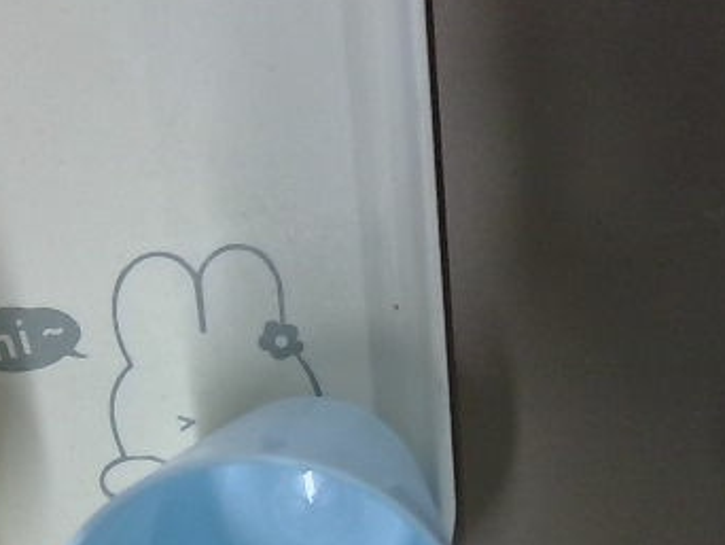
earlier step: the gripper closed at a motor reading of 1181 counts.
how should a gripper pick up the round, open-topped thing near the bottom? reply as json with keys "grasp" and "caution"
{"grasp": "pinch the rim with one finger inside and one outside", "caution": "use a light grip and keep it level in case there's something in it"}
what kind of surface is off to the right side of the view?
it's a plain, dark brownish-grey surface.
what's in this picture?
a light blue cup sits on a cream tray with a cartoon animal drawing and a speech bubble printed on it, with a dark brownish-grey surface to the right.
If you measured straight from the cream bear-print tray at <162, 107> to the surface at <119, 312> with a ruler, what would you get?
5.0 centimetres
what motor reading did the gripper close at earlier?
1181 counts
